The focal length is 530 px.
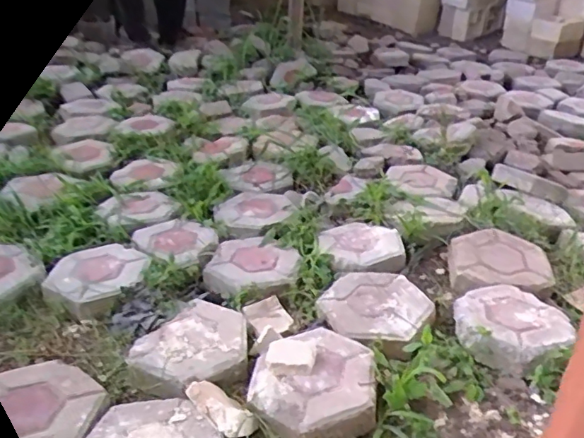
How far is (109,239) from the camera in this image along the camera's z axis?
113.9cm

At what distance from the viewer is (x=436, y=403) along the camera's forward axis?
2.740 feet

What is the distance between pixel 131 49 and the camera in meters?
2.004

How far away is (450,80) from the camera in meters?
2.430

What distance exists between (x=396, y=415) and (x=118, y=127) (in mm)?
1168

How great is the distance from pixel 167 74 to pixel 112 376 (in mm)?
1382

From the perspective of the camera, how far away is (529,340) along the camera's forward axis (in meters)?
0.899

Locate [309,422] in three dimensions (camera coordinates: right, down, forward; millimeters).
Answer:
(25, 295, 770)

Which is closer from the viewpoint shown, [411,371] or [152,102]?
[411,371]

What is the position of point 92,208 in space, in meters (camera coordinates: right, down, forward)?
(-0.459, -0.025, 1.222)

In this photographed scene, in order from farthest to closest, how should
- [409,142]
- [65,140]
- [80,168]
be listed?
1. [409,142]
2. [65,140]
3. [80,168]

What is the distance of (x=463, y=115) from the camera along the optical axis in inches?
74.88

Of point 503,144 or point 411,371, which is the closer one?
point 411,371

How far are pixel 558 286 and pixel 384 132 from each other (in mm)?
841

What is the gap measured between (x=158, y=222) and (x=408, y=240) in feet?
1.893

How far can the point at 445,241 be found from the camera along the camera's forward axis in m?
1.241

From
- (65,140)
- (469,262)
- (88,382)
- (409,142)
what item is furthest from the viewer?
(409,142)

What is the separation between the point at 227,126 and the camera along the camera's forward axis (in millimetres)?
1717

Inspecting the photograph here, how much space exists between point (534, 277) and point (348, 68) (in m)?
1.657

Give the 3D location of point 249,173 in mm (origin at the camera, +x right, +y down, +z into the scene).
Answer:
(-118, -128, 1490)

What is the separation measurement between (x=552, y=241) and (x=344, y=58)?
1561mm

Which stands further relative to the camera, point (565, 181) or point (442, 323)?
point (565, 181)

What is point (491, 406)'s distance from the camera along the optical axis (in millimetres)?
820
